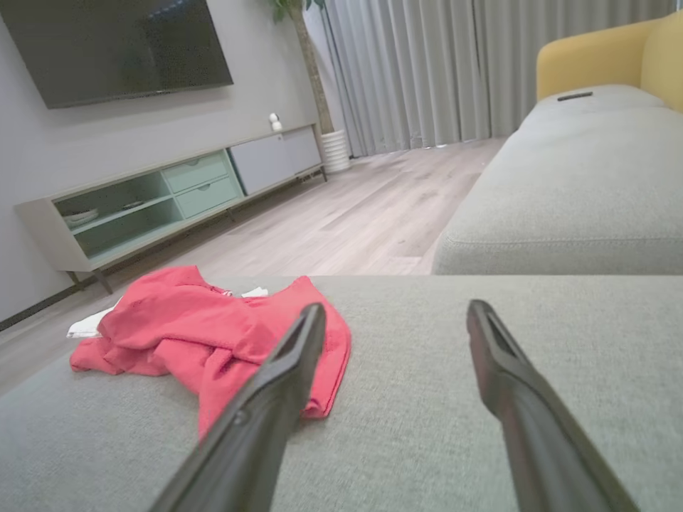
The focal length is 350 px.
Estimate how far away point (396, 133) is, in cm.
372.5
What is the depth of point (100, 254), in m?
1.682
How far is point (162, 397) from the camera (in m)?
0.287
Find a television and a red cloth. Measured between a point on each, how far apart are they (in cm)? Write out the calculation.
Television: pixel (107, 50), depth ≈ 178.4 cm
Red cloth: pixel (199, 335), depth ≈ 30.3 cm
Offset in the image plane ≈ 185.5 cm
Depth offset = 178.4 - 30.3 = 148.1 cm
Distance = sqrt(offset in the image plane^2 + depth offset^2) = sqrt(185.5^2 + 148.1^2) = 237.4 cm
